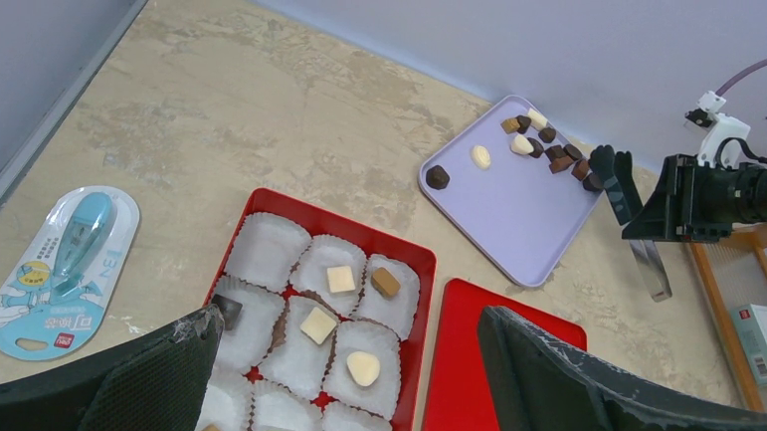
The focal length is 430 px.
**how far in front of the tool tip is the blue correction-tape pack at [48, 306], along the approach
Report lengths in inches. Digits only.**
4.7

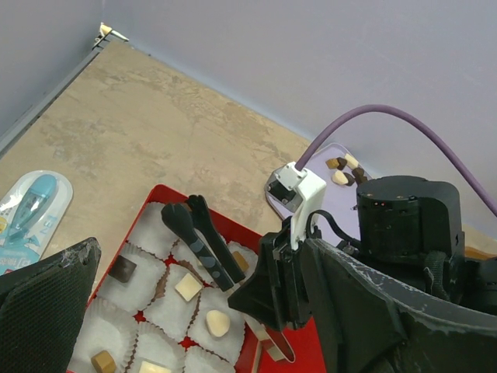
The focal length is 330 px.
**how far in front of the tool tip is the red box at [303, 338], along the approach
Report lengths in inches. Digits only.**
3.1

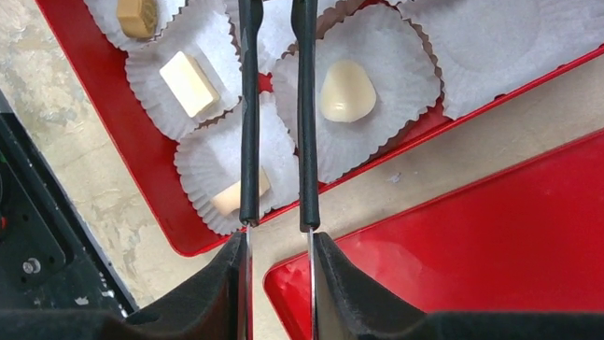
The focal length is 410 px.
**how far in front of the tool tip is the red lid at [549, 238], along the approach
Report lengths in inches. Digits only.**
1.7

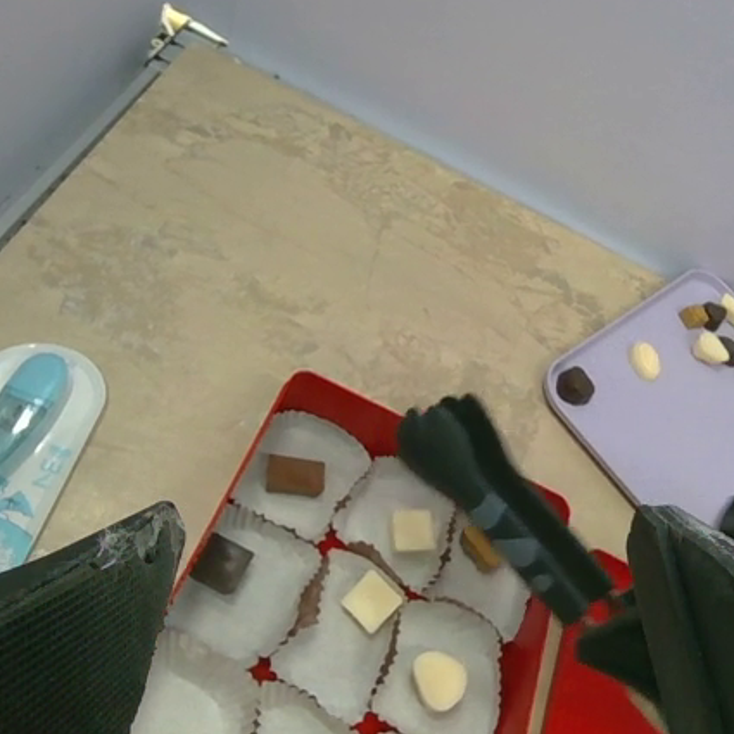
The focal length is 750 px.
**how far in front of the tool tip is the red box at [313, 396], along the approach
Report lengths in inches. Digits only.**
9.4

